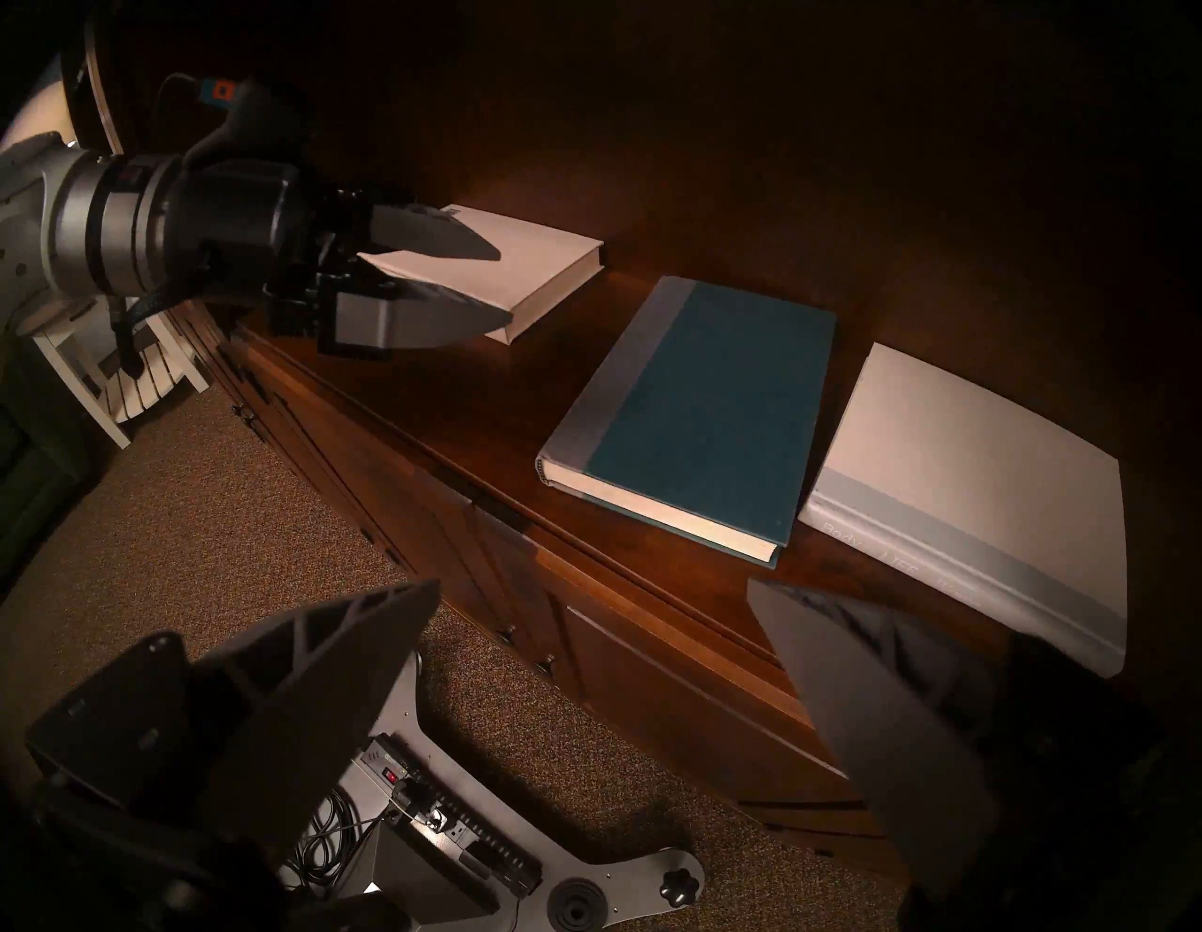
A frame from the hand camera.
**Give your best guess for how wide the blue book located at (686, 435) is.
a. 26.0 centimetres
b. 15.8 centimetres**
b

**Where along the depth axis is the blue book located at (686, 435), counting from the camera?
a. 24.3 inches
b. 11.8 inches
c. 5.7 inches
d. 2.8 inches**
b

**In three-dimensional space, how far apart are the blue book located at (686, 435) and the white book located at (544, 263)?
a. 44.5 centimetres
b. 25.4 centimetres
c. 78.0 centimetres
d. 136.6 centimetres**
b

